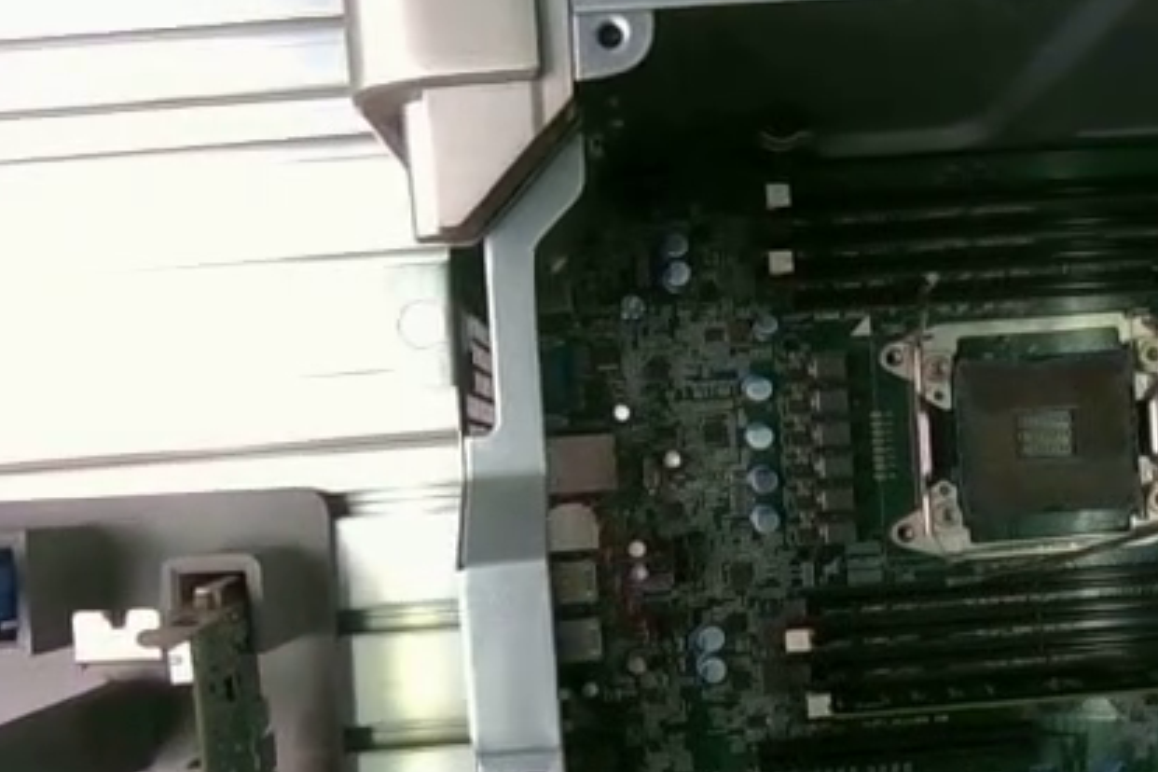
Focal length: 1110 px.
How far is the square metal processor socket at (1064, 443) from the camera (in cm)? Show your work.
True span ≈ 5.8 cm
Edges: (959, 448), (1138, 440)
Apparent span = √((1138 - 959)² + (448 - 440)²) = 179 px
Distance from the camera = focal length × true span / apparent span = 1110 × 5.8 / 179 = 36.0 cm
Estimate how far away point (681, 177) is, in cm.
34.7
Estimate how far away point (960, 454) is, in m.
0.349
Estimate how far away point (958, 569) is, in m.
0.352
